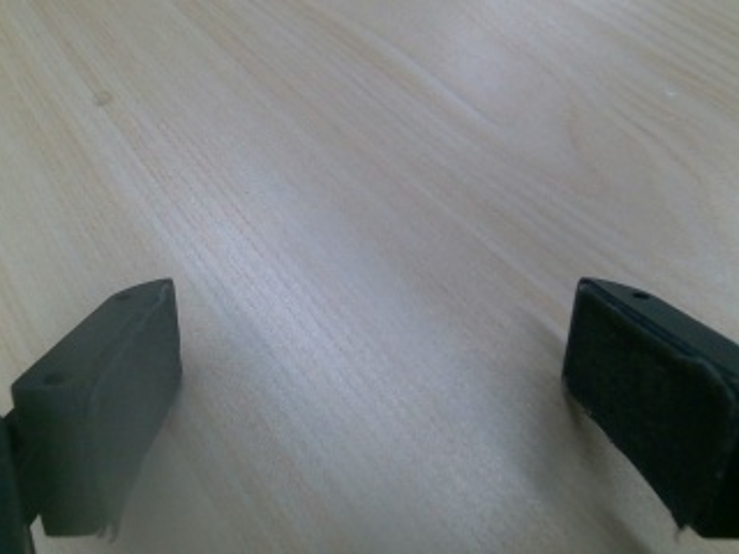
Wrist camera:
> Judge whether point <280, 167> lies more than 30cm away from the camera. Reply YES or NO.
NO
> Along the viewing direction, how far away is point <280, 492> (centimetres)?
9.2cm
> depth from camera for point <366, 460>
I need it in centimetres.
9.7cm
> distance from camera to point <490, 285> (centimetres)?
11.7cm
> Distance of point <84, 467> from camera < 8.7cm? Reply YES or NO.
YES
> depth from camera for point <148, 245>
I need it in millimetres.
116mm
